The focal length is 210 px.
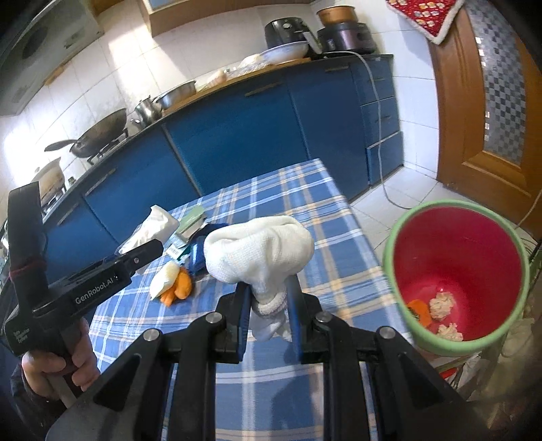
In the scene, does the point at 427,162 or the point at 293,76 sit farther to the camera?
the point at 427,162

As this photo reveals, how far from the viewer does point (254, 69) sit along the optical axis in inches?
25.28

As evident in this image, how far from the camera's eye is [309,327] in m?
0.072

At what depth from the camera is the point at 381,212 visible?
3.307ft

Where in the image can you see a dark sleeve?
(20, 383)

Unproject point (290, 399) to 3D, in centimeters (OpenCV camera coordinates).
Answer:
(2.0, 16.0, 14.0)

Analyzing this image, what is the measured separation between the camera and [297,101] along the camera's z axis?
0.711 m

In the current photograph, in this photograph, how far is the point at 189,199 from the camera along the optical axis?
0.712 meters

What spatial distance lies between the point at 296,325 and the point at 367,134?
1.141m

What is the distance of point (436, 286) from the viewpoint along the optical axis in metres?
0.359

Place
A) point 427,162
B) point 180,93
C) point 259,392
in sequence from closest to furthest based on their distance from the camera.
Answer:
point 259,392 < point 180,93 < point 427,162

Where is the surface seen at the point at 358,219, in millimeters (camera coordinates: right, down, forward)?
(480, -22, 1033)

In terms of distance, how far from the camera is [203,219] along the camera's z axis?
29.4 cm

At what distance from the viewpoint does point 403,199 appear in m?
1.013

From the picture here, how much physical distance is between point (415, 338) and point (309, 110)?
0.835 metres

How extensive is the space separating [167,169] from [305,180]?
0.479 meters

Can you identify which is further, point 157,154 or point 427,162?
point 427,162

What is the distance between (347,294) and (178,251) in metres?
0.285
